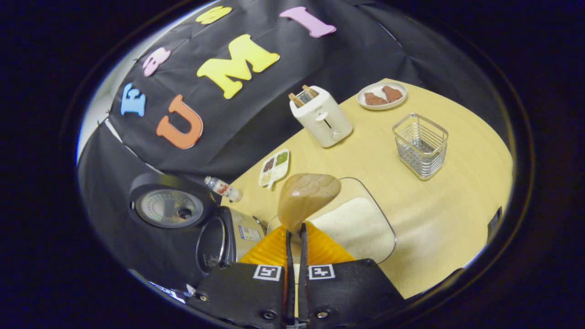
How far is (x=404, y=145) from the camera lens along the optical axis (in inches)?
9.22

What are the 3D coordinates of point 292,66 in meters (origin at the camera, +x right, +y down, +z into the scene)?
(-0.004, -0.542, 0.543)

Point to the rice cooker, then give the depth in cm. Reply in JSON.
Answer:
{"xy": [238, 234], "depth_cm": 26.8}

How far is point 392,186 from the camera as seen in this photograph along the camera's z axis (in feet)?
0.874

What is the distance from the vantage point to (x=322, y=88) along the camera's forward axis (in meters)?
0.625

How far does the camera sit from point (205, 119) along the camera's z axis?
0.653 meters

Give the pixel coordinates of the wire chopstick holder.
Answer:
[421, 145]

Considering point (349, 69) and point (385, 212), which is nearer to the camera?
point (385, 212)

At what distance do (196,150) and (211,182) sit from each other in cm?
35.6

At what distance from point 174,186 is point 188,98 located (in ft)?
2.132

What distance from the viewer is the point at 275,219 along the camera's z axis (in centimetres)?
43.5

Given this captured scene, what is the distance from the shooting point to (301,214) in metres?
0.099

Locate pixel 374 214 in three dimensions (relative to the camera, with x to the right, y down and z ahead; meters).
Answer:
(0.163, 0.108, 0.249)

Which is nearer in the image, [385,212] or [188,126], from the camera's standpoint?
[385,212]

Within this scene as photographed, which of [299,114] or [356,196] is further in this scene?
[299,114]

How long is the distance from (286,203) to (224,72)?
0.786 m

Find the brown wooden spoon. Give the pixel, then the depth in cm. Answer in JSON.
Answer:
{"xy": [307, 196], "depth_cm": 8.8}

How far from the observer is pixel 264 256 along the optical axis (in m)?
0.080

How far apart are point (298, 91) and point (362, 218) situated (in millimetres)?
664

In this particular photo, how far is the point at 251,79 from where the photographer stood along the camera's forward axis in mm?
572
